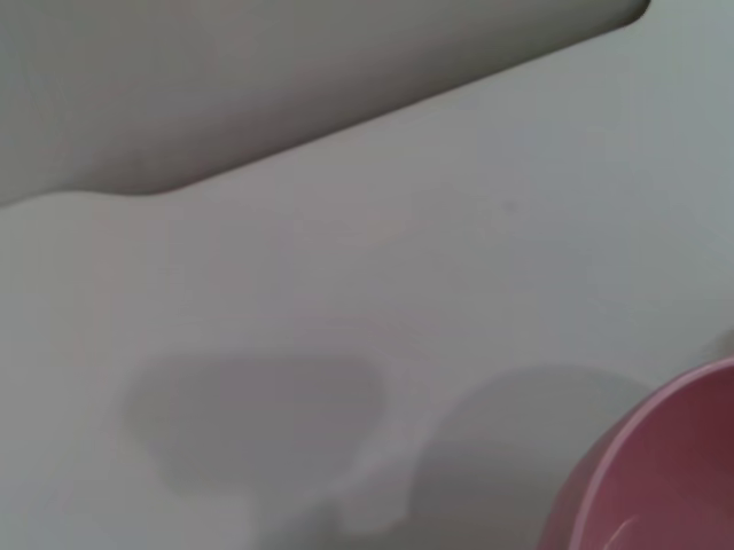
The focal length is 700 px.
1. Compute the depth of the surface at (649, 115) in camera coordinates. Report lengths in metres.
0.389 metres
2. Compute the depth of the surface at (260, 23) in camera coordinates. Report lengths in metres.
0.326 metres
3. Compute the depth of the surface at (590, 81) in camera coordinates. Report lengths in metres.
0.400 metres
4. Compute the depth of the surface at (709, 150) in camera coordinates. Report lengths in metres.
0.378 metres
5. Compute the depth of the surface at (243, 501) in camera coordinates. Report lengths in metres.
0.266 metres
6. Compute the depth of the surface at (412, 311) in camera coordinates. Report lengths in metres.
0.314 metres
